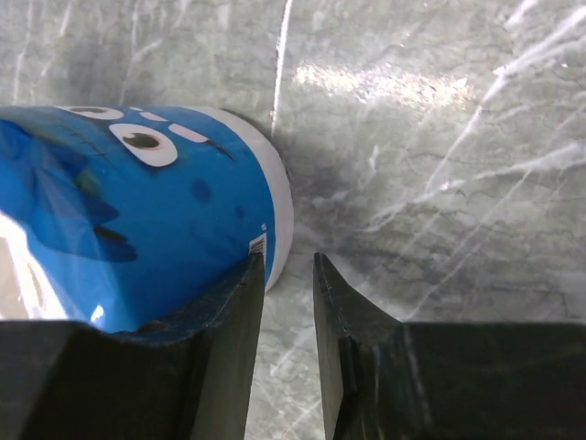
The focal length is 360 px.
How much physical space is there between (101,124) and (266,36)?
0.09m

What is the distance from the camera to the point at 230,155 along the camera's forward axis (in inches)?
5.65

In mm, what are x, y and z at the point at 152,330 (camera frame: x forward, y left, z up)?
(72, 30, -23)

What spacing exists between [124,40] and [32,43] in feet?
0.39

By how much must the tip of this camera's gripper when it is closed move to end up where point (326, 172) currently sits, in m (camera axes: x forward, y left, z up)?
(0.015, -0.017, 0.039)

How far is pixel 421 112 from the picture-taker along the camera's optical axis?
0.14 metres

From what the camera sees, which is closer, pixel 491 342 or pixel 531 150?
pixel 491 342

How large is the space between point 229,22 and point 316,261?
0.13 meters

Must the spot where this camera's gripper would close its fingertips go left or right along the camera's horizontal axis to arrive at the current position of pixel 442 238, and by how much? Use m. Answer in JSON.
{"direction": "right", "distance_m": 0.062}

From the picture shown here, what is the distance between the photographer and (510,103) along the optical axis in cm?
12.1

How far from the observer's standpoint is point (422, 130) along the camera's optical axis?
13.8 centimetres

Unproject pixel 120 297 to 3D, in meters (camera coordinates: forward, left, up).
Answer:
(0.095, 0.048, -0.021)

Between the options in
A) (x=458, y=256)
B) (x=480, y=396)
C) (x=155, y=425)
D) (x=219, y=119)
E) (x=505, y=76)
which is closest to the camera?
(x=480, y=396)

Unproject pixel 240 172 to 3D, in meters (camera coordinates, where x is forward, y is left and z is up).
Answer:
(0.143, 0.024, 0.018)

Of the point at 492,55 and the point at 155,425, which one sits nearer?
the point at 155,425

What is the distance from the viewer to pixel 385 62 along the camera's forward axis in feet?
0.46

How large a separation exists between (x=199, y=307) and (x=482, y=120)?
0.11 meters

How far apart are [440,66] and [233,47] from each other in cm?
10.1

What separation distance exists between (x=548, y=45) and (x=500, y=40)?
0.01 m

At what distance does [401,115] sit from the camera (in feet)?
0.46

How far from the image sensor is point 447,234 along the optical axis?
141mm

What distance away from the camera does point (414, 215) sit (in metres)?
0.15

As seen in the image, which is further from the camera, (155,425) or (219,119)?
(219,119)

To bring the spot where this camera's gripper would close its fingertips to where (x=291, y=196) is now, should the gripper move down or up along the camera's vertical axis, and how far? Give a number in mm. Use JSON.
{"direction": "up", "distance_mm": 29}

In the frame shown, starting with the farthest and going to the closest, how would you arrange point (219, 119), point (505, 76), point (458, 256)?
point (219, 119) > point (458, 256) > point (505, 76)

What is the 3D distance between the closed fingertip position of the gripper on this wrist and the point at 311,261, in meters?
0.03

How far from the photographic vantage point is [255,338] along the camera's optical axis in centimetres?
12.3
